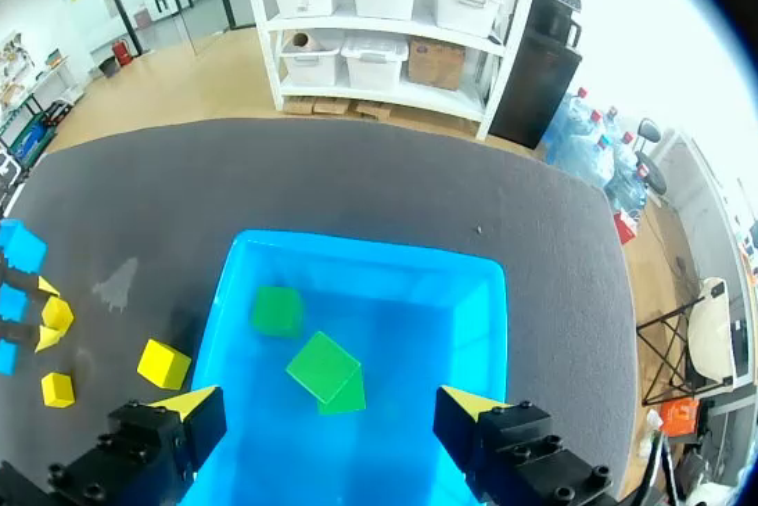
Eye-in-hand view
The green cube near x=323, y=368 has a width of 2.8 cm.
The yellow cube near x=162, y=366 lies at roughly 18.8 cm from the camera.
As the crow flies, the yellow cube near x=162, y=366 to the green cube near x=323, y=368 is 13.4 cm.
